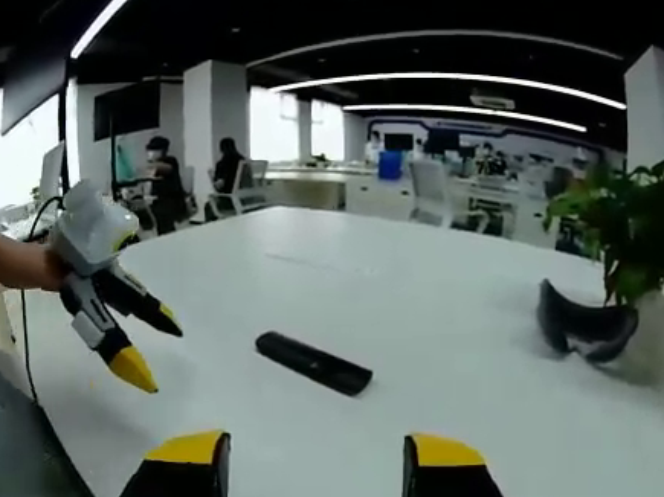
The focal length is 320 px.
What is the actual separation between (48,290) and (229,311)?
0.286 meters

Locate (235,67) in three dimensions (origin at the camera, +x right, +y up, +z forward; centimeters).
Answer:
(-117.8, 234.8, 353.1)

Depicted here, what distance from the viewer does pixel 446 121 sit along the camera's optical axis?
5.099m

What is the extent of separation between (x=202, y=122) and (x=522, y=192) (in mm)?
3519

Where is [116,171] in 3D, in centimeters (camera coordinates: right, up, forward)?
(-132.5, 51.6, 164.9)

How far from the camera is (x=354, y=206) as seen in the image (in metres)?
2.918

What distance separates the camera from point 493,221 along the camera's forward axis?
8.522ft

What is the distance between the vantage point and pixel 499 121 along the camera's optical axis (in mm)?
4798

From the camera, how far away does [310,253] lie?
0.759 m

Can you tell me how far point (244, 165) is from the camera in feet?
9.072

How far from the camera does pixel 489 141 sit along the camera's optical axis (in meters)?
4.927

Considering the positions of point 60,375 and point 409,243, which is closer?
point 60,375

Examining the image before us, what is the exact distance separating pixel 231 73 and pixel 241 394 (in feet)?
13.639

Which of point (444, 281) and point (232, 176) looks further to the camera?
point (232, 176)

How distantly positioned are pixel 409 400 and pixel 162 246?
0.791m

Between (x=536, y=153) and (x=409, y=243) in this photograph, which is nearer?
(x=409, y=243)

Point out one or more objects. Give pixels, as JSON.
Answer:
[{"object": "potted plant", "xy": [654, 232]}]

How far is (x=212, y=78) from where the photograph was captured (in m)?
3.291
